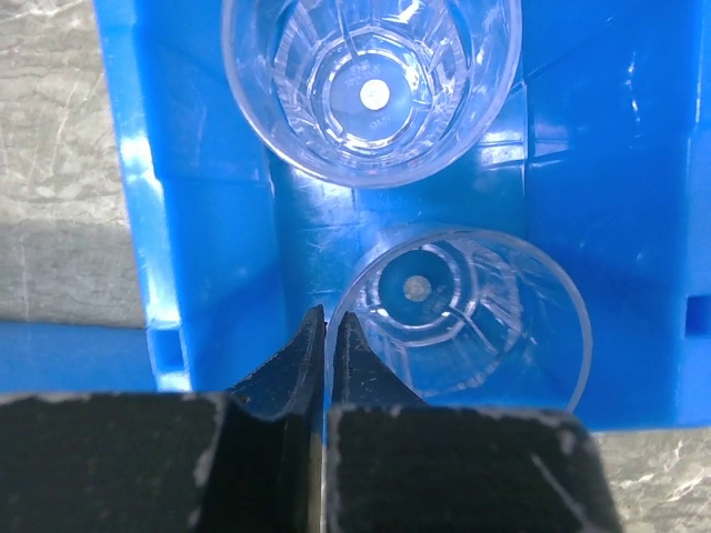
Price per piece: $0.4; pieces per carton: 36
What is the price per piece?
$0.4
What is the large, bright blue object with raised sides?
A plastic bin
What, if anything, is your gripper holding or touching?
My gripper's jaws are at the rim of a clear cup.
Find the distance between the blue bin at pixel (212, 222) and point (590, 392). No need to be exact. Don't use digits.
Six inches.
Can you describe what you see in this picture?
Two clear plastic cups are in a blue bin on a grey, marbled surface, with dark gripper jaws at the rim of one cup.
